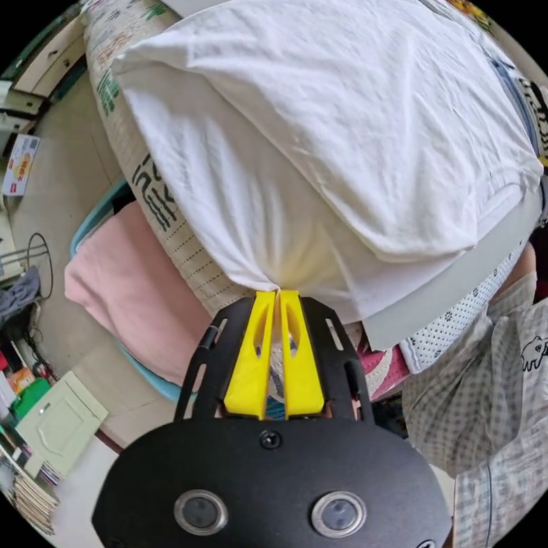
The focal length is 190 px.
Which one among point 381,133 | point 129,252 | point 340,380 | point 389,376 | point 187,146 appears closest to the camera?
point 340,380

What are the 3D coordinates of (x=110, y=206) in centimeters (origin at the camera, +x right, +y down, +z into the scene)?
(-41.5, -17.9, 37.4)

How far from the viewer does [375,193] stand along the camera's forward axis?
124mm

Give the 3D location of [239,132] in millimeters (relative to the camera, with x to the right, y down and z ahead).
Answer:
(-30, -127, 147)

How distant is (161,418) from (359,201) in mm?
1602

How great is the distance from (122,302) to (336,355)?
15.66 inches

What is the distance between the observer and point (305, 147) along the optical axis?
0.130m

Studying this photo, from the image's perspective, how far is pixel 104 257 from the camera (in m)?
0.288

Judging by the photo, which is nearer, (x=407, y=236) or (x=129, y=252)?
(x=407, y=236)

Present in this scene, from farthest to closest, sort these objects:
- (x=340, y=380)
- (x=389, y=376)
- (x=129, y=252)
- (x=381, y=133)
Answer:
(x=129, y=252) → (x=389, y=376) → (x=381, y=133) → (x=340, y=380)

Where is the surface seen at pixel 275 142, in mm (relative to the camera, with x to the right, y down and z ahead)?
(1, -108, 140)

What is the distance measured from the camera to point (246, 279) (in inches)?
6.83

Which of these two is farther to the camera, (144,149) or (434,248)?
(144,149)

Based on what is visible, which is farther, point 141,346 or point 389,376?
point 141,346

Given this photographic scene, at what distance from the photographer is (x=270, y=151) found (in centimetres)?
14.8

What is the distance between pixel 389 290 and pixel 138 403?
5.083ft

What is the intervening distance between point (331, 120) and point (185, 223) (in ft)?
0.507

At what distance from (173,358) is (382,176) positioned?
445 mm

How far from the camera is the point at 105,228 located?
0.909ft

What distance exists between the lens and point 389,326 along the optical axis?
0.535 ft

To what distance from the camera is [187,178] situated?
15.4cm

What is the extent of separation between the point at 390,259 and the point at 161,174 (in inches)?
8.52

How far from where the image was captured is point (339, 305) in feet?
0.548
